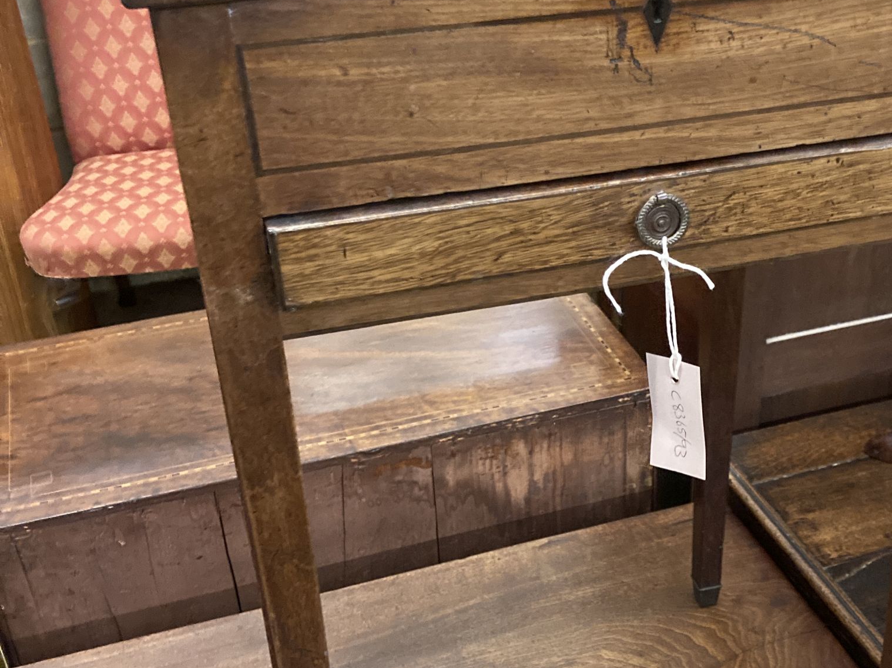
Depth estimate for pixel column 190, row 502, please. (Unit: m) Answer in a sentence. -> Seen from the camera, pixel column 190, row 502 lies at a depth of 1.329 m.
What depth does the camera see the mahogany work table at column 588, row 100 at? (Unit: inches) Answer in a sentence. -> Along the camera's viewing axis, the mahogany work table at column 588, row 100 is 32.0 in out.
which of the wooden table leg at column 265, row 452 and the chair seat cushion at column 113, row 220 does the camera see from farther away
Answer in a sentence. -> In terms of distance to the camera, between the wooden table leg at column 265, row 452 and the chair seat cushion at column 113, row 220 the larger belongs to the chair seat cushion.
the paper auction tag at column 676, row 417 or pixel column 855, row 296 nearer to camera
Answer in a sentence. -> Checking the paper auction tag at column 676, row 417 against pixel column 855, row 296, the one with less depth is the paper auction tag at column 676, row 417.
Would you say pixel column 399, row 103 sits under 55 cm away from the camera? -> no
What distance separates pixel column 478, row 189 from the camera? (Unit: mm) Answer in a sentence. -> The camera is separated from pixel column 478, row 189 by 820 mm.
